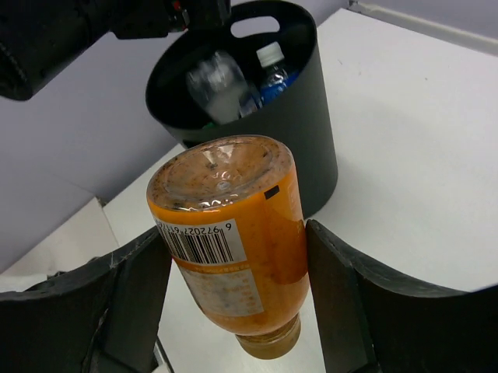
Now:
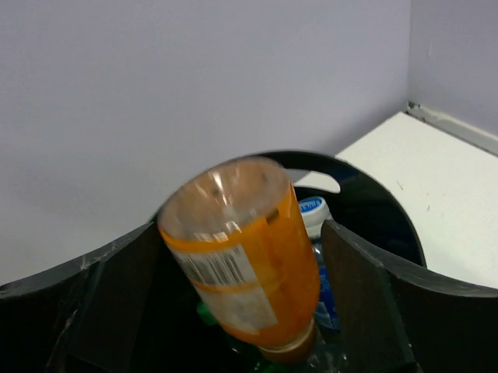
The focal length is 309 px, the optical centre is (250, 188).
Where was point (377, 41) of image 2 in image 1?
out of view
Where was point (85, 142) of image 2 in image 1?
hidden
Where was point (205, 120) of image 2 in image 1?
hidden
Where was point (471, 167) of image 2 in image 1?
[393, 40]
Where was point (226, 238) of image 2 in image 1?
moved
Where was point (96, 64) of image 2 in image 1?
out of view
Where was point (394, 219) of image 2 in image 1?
[311, 27]
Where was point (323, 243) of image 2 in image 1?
on the gripper
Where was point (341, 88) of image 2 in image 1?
out of view
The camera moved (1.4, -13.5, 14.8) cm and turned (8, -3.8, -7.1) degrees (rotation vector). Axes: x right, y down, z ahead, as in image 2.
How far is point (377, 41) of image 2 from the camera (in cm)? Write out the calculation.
In image 1: out of view, so can't triangulate
Depth by eye ≈ 49.1 cm
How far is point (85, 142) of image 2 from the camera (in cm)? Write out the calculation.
In image 1: hidden, so can't triangulate
Depth by eye ≈ 37.6 cm
